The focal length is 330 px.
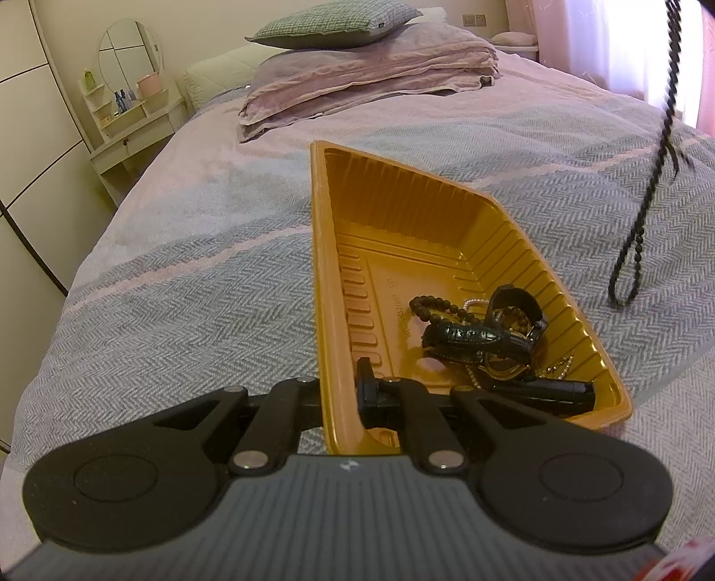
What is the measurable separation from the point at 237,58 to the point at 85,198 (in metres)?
1.162

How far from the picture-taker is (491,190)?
0.372m

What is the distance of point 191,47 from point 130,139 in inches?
25.06

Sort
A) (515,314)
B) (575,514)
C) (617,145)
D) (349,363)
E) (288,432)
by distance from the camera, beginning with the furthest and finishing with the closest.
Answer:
(617,145), (515,314), (349,363), (288,432), (575,514)

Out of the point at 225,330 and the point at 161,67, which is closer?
the point at 225,330

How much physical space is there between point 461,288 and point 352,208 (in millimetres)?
122

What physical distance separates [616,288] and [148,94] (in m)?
2.088

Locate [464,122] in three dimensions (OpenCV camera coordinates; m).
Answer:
(0.218, -0.309, 0.550)

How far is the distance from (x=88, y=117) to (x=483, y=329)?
2.264 meters

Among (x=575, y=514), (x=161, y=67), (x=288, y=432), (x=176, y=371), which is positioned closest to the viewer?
(x=575, y=514)

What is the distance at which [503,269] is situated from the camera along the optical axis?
0.279 meters

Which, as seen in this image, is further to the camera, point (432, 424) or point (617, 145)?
point (617, 145)

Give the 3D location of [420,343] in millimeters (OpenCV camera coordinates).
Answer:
(48, 38, 220)

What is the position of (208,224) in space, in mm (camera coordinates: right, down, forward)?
(-224, -99, 490)

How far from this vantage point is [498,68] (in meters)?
0.835

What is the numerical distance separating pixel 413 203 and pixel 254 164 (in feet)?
1.289

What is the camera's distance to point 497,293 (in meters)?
0.239

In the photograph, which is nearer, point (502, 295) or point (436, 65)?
point (502, 295)

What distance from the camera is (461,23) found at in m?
1.520

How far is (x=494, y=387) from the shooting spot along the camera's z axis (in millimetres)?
186

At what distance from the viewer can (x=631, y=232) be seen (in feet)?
0.903

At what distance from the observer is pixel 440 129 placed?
20.31 inches

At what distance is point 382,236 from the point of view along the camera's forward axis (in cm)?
30.5
